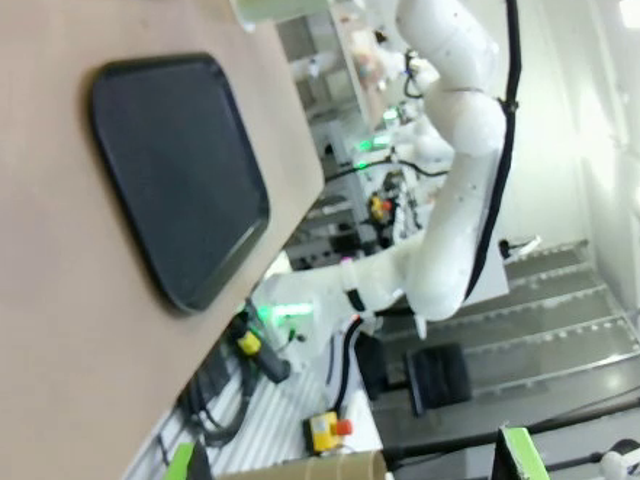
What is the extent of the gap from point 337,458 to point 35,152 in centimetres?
55.2

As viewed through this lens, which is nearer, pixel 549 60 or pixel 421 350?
pixel 421 350

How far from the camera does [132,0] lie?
539mm

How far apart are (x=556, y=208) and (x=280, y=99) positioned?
491.4cm

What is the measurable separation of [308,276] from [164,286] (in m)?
0.620

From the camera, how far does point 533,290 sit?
4.813 meters

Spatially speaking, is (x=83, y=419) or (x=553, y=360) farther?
(x=553, y=360)

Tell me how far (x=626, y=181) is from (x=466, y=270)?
4040 millimetres

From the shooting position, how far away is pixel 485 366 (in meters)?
4.111

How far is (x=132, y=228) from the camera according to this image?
1.524 ft

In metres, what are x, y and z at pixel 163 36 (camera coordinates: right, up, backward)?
(-0.189, 0.249, -0.593)

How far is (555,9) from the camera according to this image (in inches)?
177.11

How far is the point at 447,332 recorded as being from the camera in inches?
177.78

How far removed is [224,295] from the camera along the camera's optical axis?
23.89 inches

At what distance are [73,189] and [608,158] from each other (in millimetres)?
4857

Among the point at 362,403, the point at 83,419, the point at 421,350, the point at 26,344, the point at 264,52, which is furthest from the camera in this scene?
the point at 421,350

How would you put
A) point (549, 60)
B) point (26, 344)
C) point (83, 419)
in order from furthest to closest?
point (549, 60)
point (83, 419)
point (26, 344)

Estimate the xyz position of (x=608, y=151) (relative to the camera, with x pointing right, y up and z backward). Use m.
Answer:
(2.614, 0.826, -4.264)

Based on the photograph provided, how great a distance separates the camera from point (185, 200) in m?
0.567

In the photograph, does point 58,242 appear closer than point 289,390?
Yes

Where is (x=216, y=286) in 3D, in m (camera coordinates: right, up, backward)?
(-0.113, -0.050, -0.569)

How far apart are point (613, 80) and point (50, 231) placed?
4553 millimetres

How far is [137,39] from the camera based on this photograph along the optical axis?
21.10 inches
